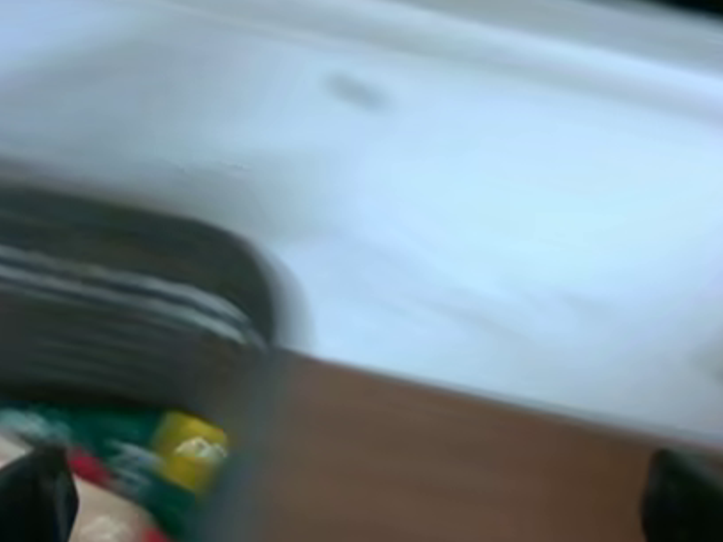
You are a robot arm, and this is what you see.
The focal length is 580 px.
Input: Is the point at (x=357, y=22) or the point at (x=647, y=507) the nearer one? Use a full sentence.
Output: Measured from the camera, the closer of the point at (x=357, y=22) and the point at (x=647, y=507) is the point at (x=647, y=507).
Input: What is the direct line distance between the point at (x=695, y=385) and the point at (x=357, y=22) in centimeters? A rough figure will do. Use a full sentence.
Output: The estimated distance from the point at (x=357, y=22) to the point at (x=695, y=385) is 44 centimetres.
Input: Which is at a greater distance from the camera, the point at (x=4, y=154) or the point at (x=684, y=424)? Use a full sentence.
Output: Looking at the point at (x=4, y=154) and the point at (x=684, y=424), the one further back is the point at (x=684, y=424).
Input: How far is the point at (x=647, y=507) to the point at (x=4, y=154) in centimeters? A rough figure will do. Use a full sentence.
Output: The Euclidean distance from the point at (x=647, y=507) to the point at (x=4, y=154) measures 47 centimetres.
Input: how far the point at (x=9, y=170) from the point at (x=7, y=300)
In centimeters, please. A rough figure will do. Use a full sentence.
Output: The segment joining the point at (x=9, y=170) and the point at (x=7, y=300) has a length of 11 centimetres.
Input: whether the point at (x=7, y=300) is farther from the viewer than the point at (x=695, y=385)
Output: No.
Input: How far back from the lens is the point at (x=9, y=170) in centimeters? A rough figure will do. Use a full sentence.
Output: The distance from the camera to the point at (x=9, y=170) is 44 centimetres.
